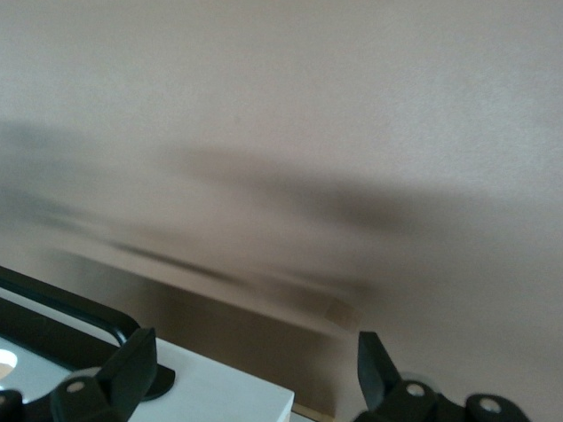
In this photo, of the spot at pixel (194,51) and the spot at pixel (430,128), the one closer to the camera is the spot at pixel (430,128).
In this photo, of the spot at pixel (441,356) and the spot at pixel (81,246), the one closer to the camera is the spot at pixel (441,356).
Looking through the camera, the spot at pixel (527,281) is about 24.3 cm away.
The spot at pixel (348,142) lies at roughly 27.7 cm from the camera.
